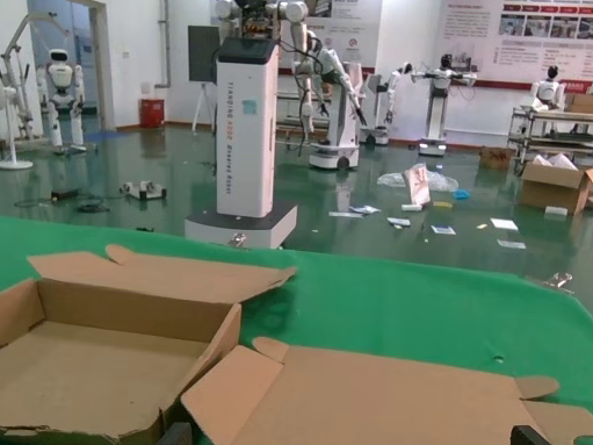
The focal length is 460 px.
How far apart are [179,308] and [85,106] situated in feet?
22.97

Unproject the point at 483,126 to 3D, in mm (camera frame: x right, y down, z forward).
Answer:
(2724, -1402, 6580)

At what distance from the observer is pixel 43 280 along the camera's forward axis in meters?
0.53

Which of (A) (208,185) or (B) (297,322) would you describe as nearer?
(B) (297,322)

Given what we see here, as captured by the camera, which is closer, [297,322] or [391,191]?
[297,322]

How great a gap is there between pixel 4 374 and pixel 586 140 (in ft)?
20.80

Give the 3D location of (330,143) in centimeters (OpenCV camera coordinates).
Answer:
(41.0, -94.8, 555.3)

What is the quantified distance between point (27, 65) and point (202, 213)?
4.25 meters

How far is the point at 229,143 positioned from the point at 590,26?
19.490 feet

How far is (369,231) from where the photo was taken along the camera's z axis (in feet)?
11.21

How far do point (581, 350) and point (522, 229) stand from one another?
3.46 metres

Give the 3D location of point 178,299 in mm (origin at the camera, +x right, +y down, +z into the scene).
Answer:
(-130, 85, 503)

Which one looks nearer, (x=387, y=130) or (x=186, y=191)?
(x=186, y=191)

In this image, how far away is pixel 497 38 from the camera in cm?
631.2

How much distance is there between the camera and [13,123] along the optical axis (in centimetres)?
556.2

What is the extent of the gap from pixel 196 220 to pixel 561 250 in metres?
2.58

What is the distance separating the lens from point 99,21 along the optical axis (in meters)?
6.36

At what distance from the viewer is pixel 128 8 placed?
261.32 inches

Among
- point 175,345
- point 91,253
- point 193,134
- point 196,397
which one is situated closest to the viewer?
point 196,397

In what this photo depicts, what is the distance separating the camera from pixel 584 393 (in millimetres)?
444

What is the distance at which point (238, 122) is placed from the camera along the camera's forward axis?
8.290 ft

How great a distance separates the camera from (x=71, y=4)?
6153 mm

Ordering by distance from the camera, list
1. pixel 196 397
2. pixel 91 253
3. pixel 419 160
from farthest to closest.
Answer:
pixel 419 160 → pixel 91 253 → pixel 196 397
